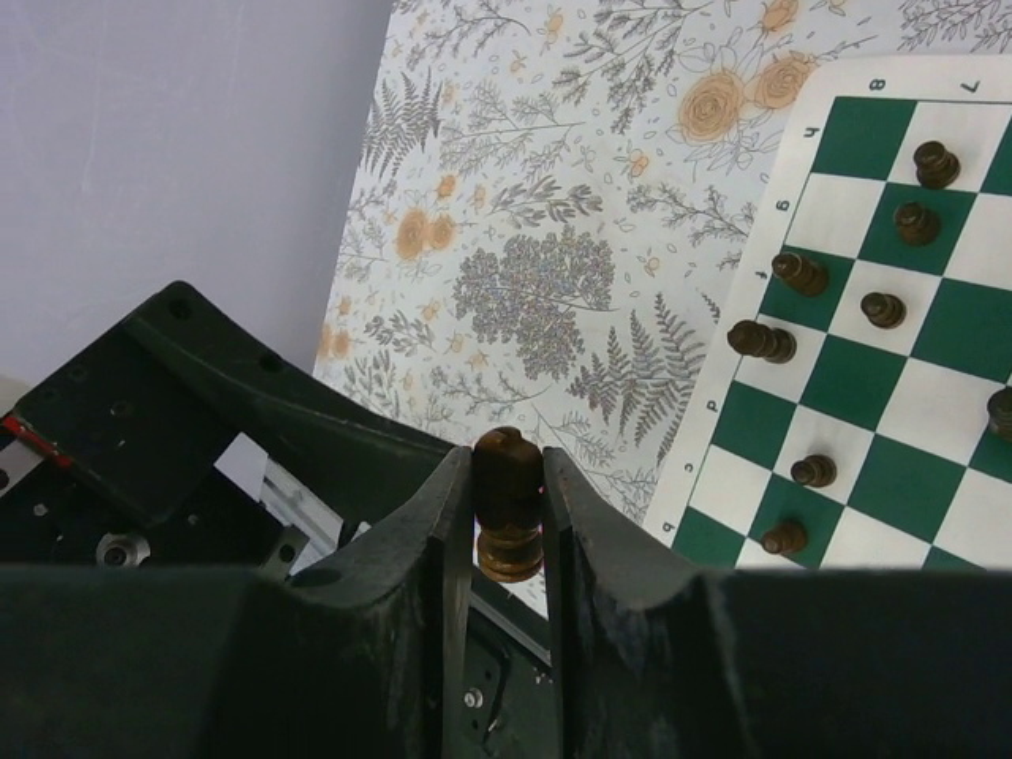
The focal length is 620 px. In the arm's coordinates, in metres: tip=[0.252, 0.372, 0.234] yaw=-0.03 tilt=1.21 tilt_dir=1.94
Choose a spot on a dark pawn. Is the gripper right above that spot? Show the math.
Dark pawn: at (750, 339)
Spot straight below the gripper: (505, 466)
Error right in the image ≈ -0.011 m (measured parallel to the ground, though from here the point appears right of the landing spot)
Error up in the image ≈ 0.060 m
Image right, in the arm's axes = (cos(yaw), sin(yaw)) = (cos(-0.03), sin(-0.03)) = (1.000, -0.030)
Image up, in the arm's axes = (-sin(yaw), cos(yaw)) = (0.030, 1.000)
Move = error right · image right + error up · image up = -0.011 · (1.000, -0.030) + 0.060 · (0.030, 1.000) = (-0.009, 0.060) m
Goal = tip + move = (0.252, 0.372) + (-0.009, 0.060) = (0.243, 0.432) m
Distance to move = √((-0.009)² + 0.060²) = 0.061 m
Lined up (within 0.02 m)? 0.061 ≥ 0.02, so no
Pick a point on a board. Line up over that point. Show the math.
Board: at (887, 402)
Spot straight below the gripper: (505, 466)
Error right in the image ≈ 0.029 m
Error up in the image ≈ 0.032 m
Image right, in the arm's axes = (cos(yaw), sin(yaw)) = (cos(-0.03), sin(-0.03)) = (1.000, -0.030)
Image up, in the arm's axes = (-sin(yaw), cos(yaw)) = (0.030, 1.000)
Move = error right · image right + error up · image up = 0.029 · (1.000, -0.030) + 0.032 · (0.030, 1.000) = (0.030, 0.031) m
Goal = tip + move = (0.252, 0.372) + (0.030, 0.031) = (0.282, 0.403) m
Distance to move = √(0.030² + 0.031²) = 0.043 m
Lined up already (within 0.02 m)? 0.043 ≥ 0.02, so no
